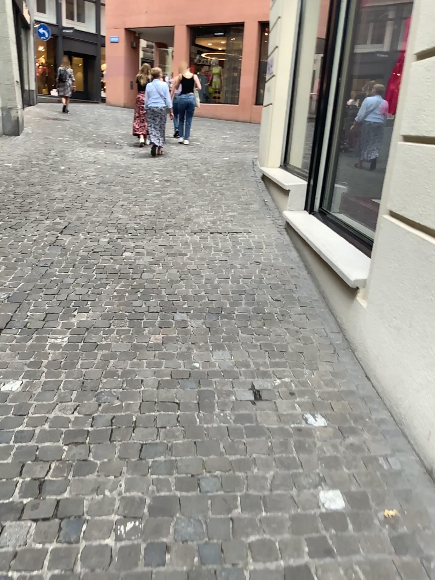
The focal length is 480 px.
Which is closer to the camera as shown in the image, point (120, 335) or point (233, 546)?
point (233, 546)

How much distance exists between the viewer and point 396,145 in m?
2.33

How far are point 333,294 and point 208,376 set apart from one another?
1.32 metres

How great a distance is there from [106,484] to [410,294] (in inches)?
61.1

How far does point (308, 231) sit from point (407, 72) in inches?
78.3

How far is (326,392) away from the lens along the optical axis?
2477mm

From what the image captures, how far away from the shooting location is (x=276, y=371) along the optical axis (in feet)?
8.68

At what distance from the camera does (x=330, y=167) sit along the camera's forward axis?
4.75 m

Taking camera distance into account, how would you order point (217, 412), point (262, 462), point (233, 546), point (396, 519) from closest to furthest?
point (233, 546) < point (396, 519) < point (262, 462) < point (217, 412)

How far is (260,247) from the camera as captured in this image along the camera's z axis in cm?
457

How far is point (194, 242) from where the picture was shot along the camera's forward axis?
4.63 m

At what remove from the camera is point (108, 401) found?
2305 mm

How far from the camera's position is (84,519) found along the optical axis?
164 cm

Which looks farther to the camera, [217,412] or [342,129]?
[342,129]

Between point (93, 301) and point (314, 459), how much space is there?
201 centimetres

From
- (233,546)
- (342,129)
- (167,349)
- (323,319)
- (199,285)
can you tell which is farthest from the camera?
(342,129)

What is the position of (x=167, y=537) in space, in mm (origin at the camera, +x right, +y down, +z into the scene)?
(-162, 841, 1584)

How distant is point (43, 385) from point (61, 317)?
0.80 meters

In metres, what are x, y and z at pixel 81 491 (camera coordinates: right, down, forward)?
(-0.50, 0.76, 1.75)

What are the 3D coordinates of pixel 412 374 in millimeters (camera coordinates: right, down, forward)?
(886, 409, 2162)

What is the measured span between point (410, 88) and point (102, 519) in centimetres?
228

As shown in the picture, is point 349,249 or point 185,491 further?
point 349,249

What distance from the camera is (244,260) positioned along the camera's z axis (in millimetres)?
4230
